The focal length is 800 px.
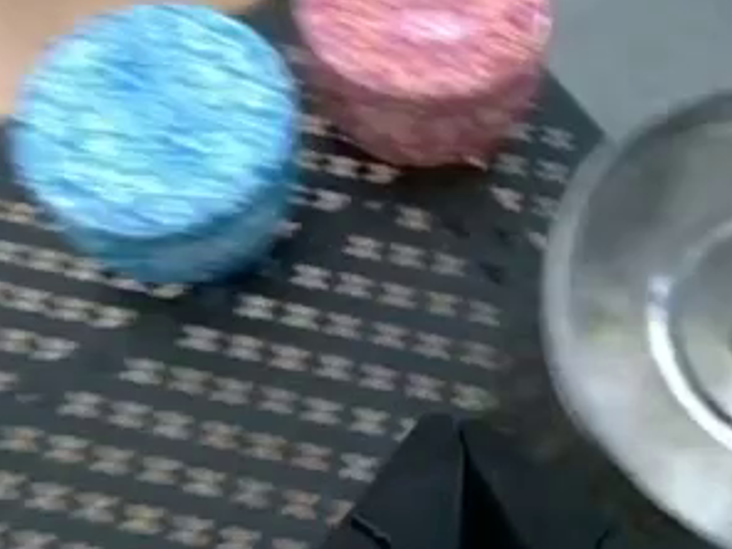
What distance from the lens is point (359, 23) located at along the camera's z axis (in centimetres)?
19.3

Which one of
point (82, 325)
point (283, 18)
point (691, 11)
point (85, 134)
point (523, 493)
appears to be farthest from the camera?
point (691, 11)

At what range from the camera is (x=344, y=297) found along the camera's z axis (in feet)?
0.671

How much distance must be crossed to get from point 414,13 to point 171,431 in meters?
0.114

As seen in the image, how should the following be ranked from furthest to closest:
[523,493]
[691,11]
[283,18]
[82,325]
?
1. [691,11]
2. [283,18]
3. [82,325]
4. [523,493]

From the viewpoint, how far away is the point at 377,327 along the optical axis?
0.659ft

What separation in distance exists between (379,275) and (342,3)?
6.6 cm

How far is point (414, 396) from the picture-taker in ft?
0.635

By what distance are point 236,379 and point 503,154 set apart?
9.5cm

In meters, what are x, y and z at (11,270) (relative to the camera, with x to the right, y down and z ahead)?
(-0.090, -0.001, 0.206)

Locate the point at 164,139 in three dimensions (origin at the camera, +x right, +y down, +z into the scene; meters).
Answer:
(-0.044, -0.029, 0.177)

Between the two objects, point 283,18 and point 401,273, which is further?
point 283,18

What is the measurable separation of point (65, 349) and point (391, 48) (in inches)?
4.19

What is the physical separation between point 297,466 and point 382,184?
0.259ft

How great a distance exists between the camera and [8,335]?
0.198 m

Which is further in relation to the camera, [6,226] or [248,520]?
[6,226]

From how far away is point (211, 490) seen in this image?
18.3 centimetres

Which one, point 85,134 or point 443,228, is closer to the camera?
point 85,134

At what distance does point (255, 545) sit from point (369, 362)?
0.051 metres

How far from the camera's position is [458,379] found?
0.195m

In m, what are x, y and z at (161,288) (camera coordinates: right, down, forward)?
(-0.051, 0.004, 0.204)

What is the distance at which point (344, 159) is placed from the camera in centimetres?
22.2

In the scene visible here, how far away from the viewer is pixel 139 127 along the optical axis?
17.9cm
